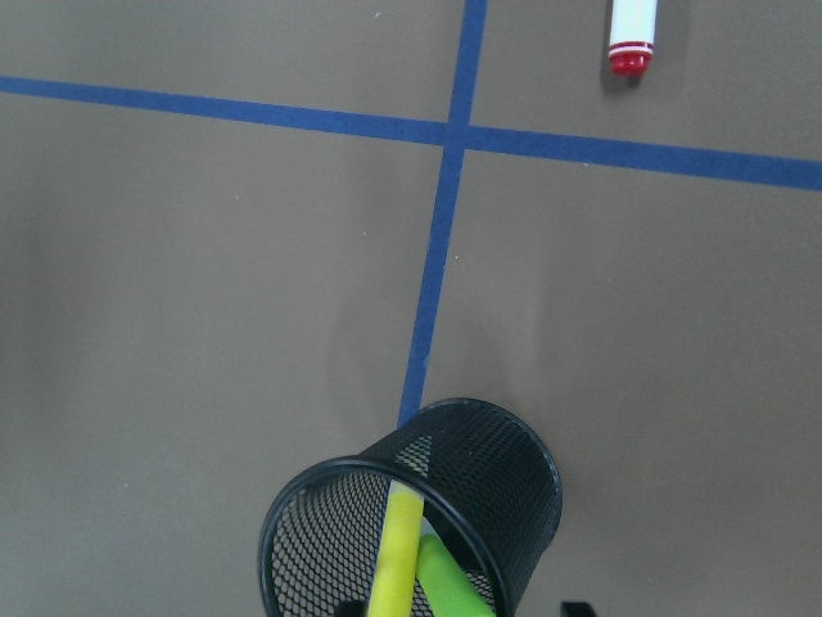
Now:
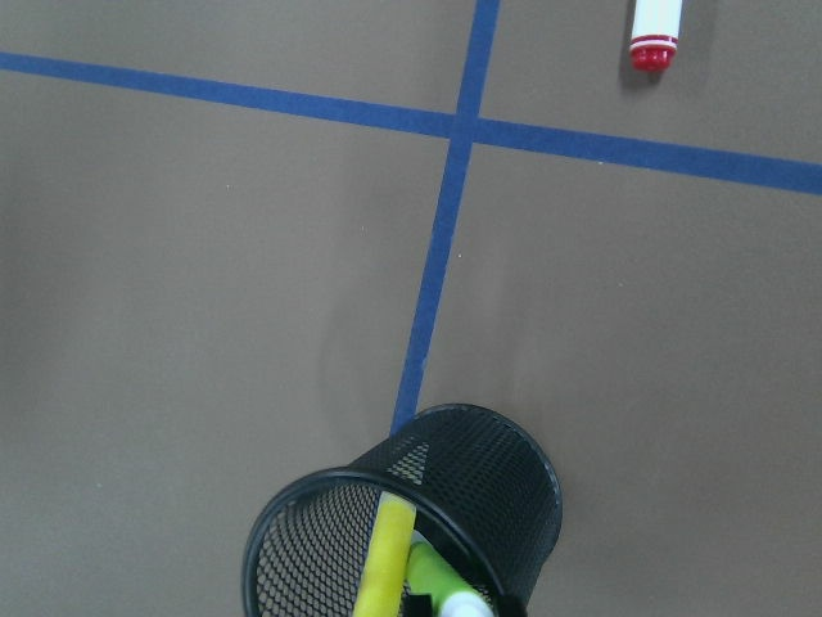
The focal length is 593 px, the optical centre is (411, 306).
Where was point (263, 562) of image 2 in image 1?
[278, 548]
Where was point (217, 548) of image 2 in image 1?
[238, 542]
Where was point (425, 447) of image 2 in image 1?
[428, 439]
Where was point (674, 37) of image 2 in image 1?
[650, 43]
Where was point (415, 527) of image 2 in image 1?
[424, 514]
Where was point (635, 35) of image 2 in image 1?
[613, 42]
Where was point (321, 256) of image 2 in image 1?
[326, 261]
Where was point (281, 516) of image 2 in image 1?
[293, 504]
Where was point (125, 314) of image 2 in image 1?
[145, 322]
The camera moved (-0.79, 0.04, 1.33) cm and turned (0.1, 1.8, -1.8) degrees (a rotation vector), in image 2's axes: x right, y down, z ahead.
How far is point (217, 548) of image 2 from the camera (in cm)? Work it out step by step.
Match in image 1: (238, 542)
Lens distortion: small
With the camera's turn undone = (238, 542) rotated by (-0.1, -1.8, 1.8) degrees = (210, 540)
Shift in y = 540 − 548 = -8 px, too small to triangulate
Depth by eye ≈ 32.1 cm
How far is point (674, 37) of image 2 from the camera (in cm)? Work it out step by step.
Match in image 1: (650, 43)
Lens distortion: small
With the camera's turn undone = (650, 43) rotated by (-0.1, -1.8, 1.8) degrees = (636, 55)
Shift in x = 636 − 674 = -38 px
Pixels from centre = 636 − 411 = 225 px
Depth = (focal length × move right − pixels from centre × move ahead) / shift = (593 × (-0.79) − 225 × 1.33) / (-38) = (-468.47 − 299.25) / (-38) = -767.72 / (-38) = 20.2 cm
